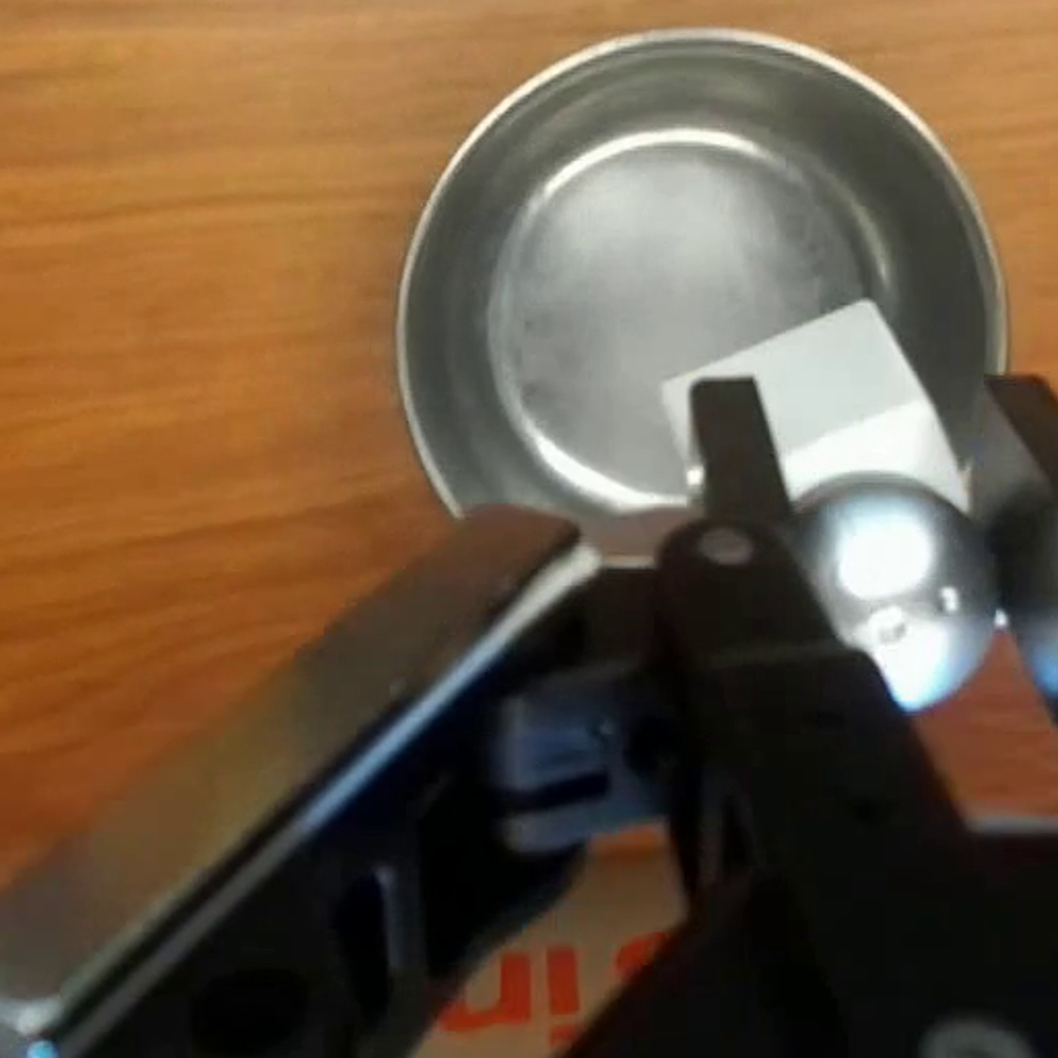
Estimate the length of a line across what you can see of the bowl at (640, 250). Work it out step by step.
True size: about 11.5 cm
Edge pixels: (397, 306), (982, 226)
Size in the image = sqrt((982 - 397)^2 + (306 - 226)^2) = 590 px
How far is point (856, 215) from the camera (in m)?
0.329
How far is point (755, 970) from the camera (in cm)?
8.5
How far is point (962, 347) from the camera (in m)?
0.304
